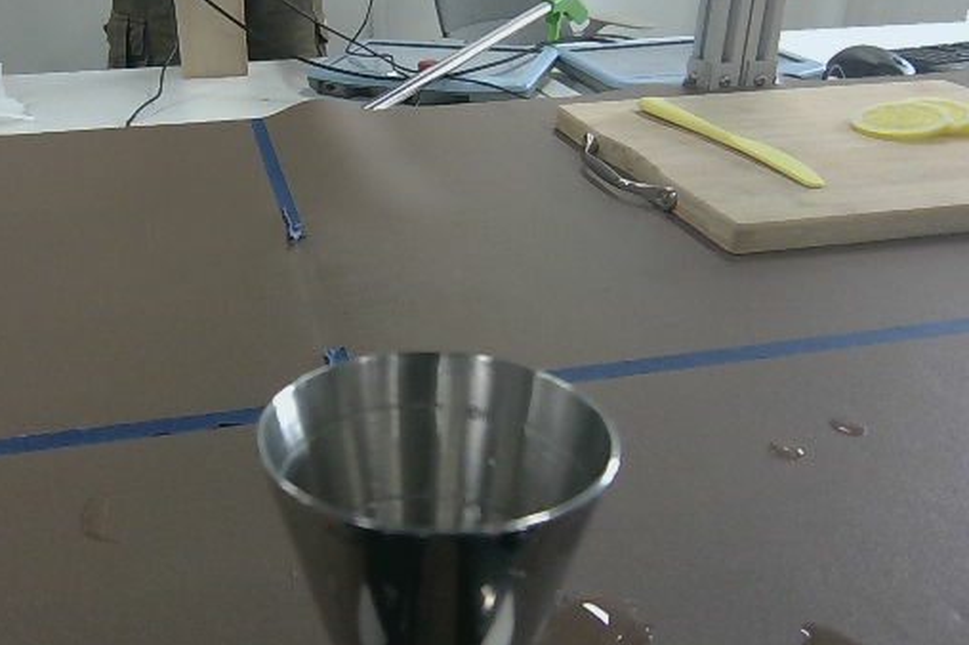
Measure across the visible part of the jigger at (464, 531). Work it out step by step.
Actual span ≈ 5.3 cm
Edges: (288, 531), (584, 531)
Apparent span = 584 - 288 = 296 px
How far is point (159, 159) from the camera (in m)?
0.605
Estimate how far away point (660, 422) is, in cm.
32.3
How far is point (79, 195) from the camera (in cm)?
54.3
